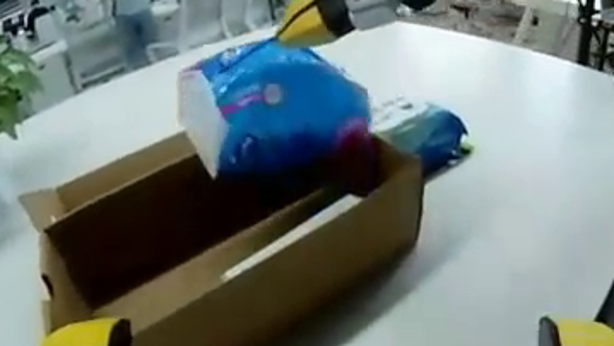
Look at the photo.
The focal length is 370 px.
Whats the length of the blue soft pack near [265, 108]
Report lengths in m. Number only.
0.150
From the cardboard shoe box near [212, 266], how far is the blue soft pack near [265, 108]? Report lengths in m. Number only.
0.158
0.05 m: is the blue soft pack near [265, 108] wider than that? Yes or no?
yes
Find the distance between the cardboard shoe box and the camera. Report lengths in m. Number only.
0.313
